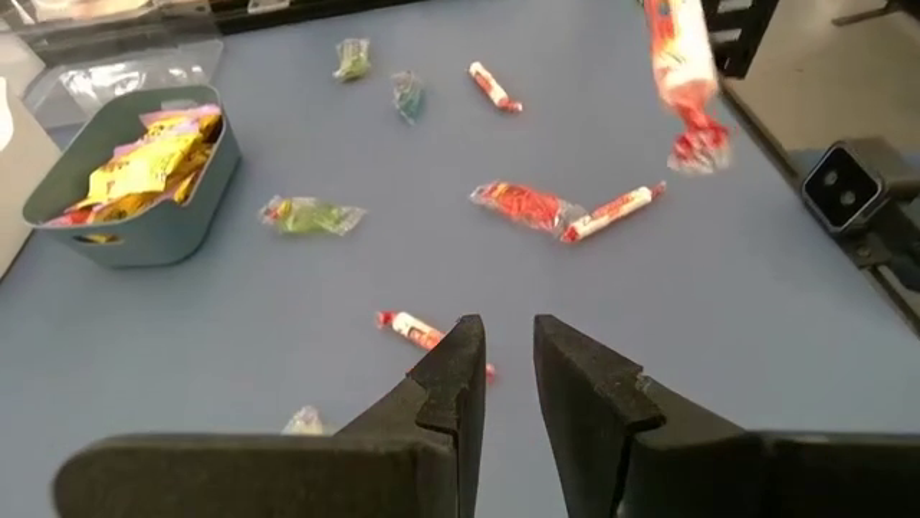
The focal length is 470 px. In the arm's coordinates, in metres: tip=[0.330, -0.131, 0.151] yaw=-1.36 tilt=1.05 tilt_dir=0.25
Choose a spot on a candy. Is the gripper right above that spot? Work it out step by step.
Candy: pixel (637, 199)
Spot straight below the gripper: (506, 503)
Offset right in the picture ≈ 0.101 m
Offset up in the picture ≈ 0.186 m
Picture right, in the arm's axes = (cos(yaw), sin(yaw)) = (cos(-1.36), sin(-1.36)) = (0.209, -0.978)
Picture up, in the arm's axes = (-sin(yaw), cos(yaw)) = (0.978, 0.209)
Move = offset right · picture right + offset up · picture up = 0.101 · (0.209, -0.978) + 0.186 · (0.978, 0.209) = (0.203, -0.060) m
Target = tip + move = (0.330, -0.131) + (0.203, -0.060) = (0.533, -0.191) m
Distance to move = √(0.203² + (-0.060)²) = 0.212 m
Lined up (within 0.02 m)? 0.212 ≥ 0.02, so no
